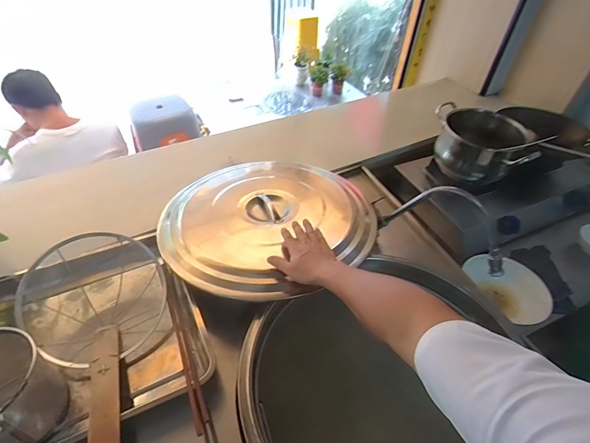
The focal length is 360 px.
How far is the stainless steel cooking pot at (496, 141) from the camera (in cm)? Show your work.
Edge pixels: (436, 138), (556, 138)
Actual span ≈ 37.5 cm
Span in pixels = 556 − 436 = 120 px
Depth = focal length × actual span / span in pixels = 360 × 37.5 / 120 = 112.5 cm
